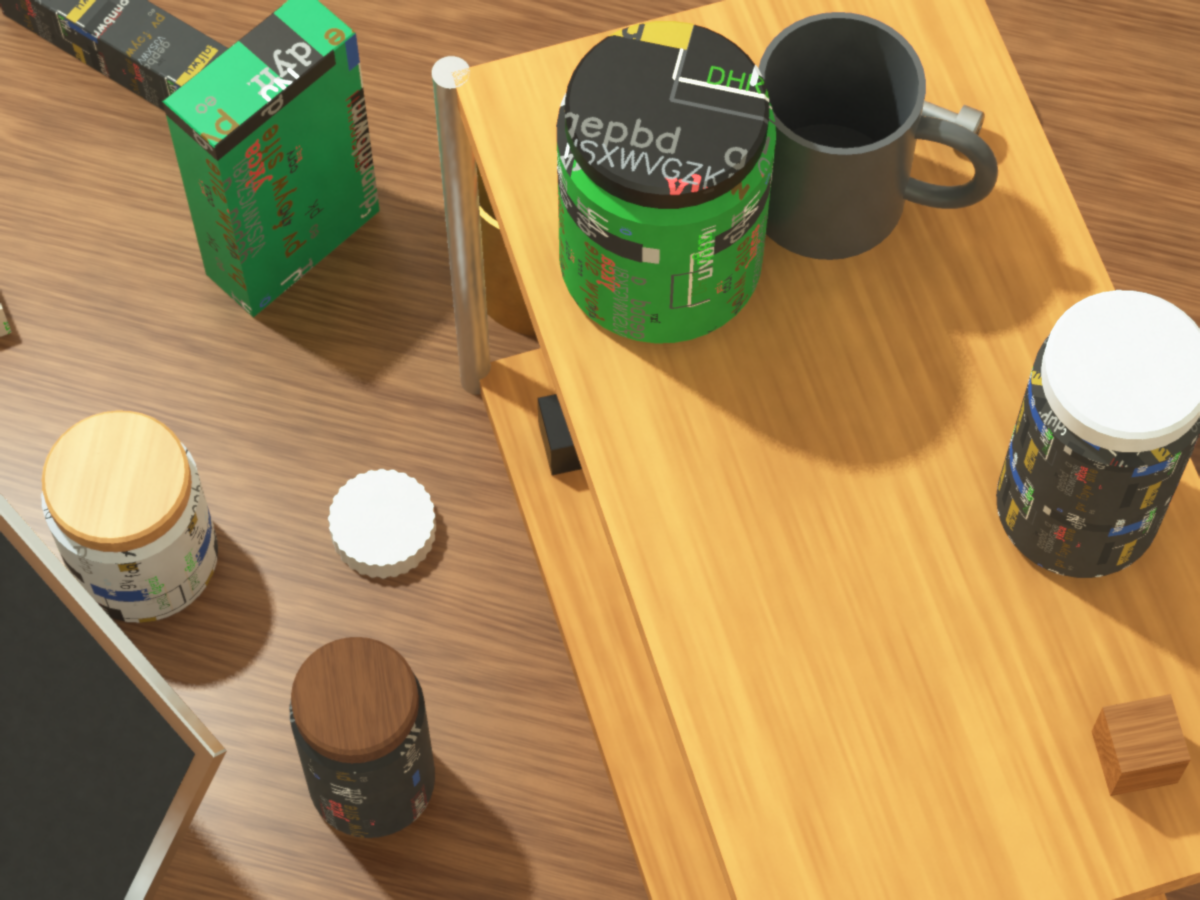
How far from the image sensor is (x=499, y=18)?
1.65 metres

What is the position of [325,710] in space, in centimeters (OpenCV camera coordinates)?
(-12.9, 12.2, 132.7)

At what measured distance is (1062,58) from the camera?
1.63 m

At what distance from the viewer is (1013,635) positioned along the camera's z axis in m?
1.15

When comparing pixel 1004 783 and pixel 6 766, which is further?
pixel 6 766

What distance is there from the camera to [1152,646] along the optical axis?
115.0 centimetres

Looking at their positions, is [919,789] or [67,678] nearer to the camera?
[919,789]

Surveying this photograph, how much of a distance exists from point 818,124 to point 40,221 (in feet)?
1.73

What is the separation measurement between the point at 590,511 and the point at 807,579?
340 millimetres

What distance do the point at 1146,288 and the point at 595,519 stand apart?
340 millimetres

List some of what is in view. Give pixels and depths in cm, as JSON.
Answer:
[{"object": "mug", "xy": [853, 106], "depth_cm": 123.7}, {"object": "box", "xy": [275, 152], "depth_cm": 145.0}]

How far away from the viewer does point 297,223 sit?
1522mm

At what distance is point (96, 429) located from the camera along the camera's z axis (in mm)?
1415

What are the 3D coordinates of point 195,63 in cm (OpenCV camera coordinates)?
(-22.6, -21.6, 158.2)

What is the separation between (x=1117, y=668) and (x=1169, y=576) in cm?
4.7

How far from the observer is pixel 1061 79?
5.340 ft

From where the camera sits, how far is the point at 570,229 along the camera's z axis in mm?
1162

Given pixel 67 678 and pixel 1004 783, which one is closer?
pixel 1004 783
